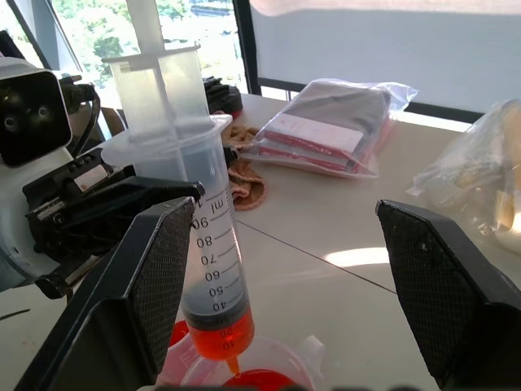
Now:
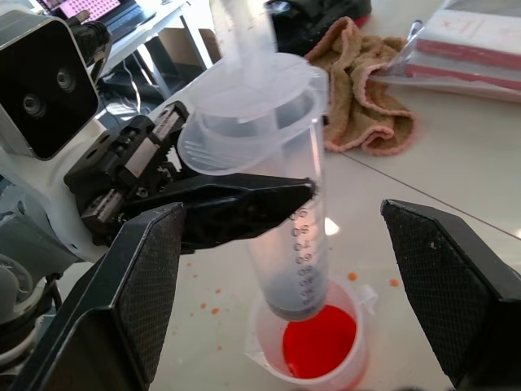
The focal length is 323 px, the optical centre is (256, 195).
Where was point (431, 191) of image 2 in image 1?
[272, 233]
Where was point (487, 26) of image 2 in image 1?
[305, 126]
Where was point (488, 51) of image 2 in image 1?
[305, 141]
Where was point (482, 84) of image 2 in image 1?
[305, 161]
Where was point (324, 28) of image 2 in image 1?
hidden
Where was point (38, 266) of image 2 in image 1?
out of view
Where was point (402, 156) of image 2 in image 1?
[255, 210]
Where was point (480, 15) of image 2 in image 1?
[302, 118]
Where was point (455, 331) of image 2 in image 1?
on the gripper
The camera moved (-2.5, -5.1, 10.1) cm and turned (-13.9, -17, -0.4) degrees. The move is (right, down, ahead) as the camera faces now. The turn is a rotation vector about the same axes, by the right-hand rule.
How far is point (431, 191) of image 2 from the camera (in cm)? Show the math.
Same point in image 1: (272, 233)
Lens distortion: small
Corrected for the turn = (272, 233) rotated by (13.9, 17, 0.4) degrees = (373, 154)
Parallax in x = 373 - 431 = -58 px
Pixels from centre = 373 - 256 = 117 px
Depth = (focal length * move right - pixels from centre * move ahead) / parallax = (323 * (-2.5) - 117 * 10.1) / (-58) = (-807.5 - 1181.7) / (-58) = -1989.2 / (-58) = 34.3 cm
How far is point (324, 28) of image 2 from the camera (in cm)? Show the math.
Same point in image 1: hidden, so can't triangulate
Depth by eye ≈ 53.9 cm
